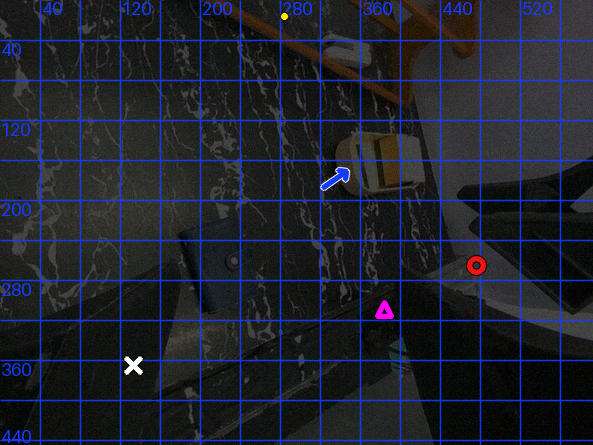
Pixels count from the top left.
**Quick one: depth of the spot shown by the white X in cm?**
Approx. 10.7 centimeters.

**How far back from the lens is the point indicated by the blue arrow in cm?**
Approx. 59.0 centimeters.

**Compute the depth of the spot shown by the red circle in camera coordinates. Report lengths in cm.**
Approx. 82.0 centimeters.

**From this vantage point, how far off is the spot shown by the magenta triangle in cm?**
Approx. 62.5 centimeters.

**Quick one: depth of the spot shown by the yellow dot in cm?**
Approx. 59.4 centimeters.

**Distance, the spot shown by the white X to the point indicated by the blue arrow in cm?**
Approx. 51.9 centimeters.

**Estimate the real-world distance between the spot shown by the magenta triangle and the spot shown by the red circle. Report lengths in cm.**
Approx. 33.1 centimeters.

